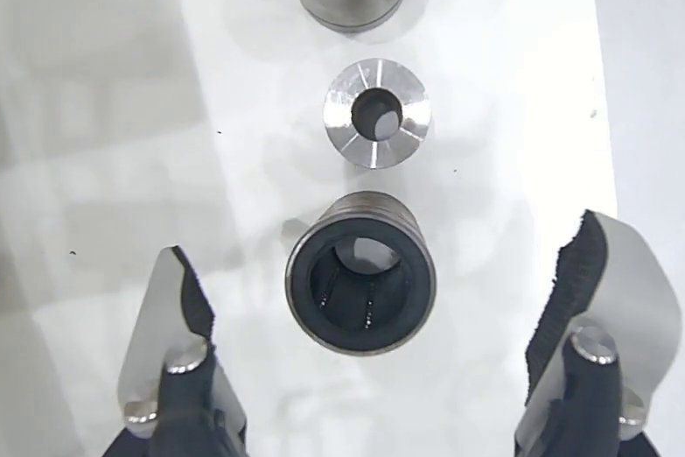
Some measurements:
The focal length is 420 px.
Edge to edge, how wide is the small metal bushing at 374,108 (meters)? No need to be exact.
Just about 0.04 meters.

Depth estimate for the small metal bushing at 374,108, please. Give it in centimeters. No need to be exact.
Depth: 15 centimeters.

